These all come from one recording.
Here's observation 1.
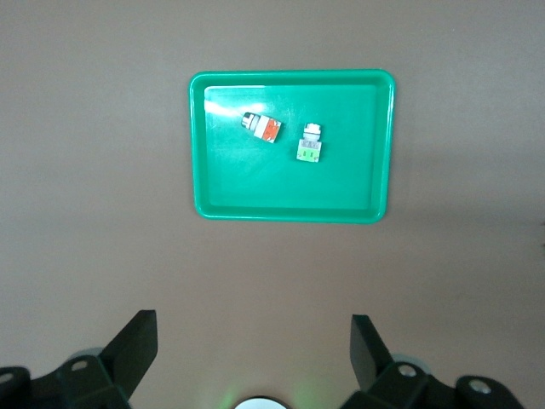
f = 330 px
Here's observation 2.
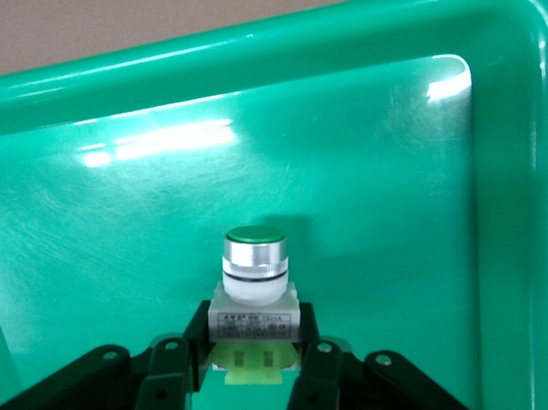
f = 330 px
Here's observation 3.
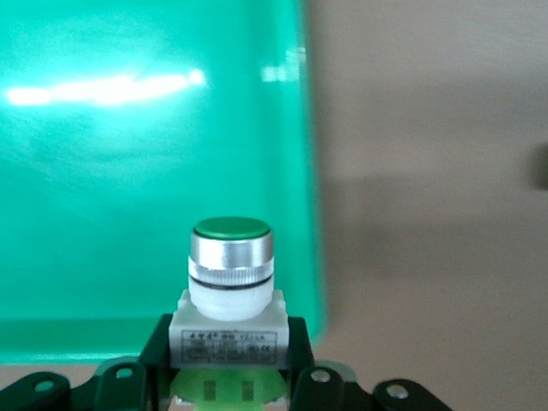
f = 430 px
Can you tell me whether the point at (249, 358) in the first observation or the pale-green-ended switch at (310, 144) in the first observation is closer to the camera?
pale-green-ended switch at (310, 144) in the first observation

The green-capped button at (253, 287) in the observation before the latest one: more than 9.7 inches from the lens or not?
no

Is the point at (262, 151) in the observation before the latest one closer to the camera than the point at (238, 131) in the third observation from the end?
yes

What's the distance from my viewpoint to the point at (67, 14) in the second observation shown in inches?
6

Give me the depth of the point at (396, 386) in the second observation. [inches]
4

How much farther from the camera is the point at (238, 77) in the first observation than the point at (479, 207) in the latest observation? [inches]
11

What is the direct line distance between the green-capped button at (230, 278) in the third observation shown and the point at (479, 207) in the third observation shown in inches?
7

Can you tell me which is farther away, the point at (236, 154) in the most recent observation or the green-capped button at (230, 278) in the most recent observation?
point at (236, 154) in the most recent observation

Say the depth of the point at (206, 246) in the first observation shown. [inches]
25

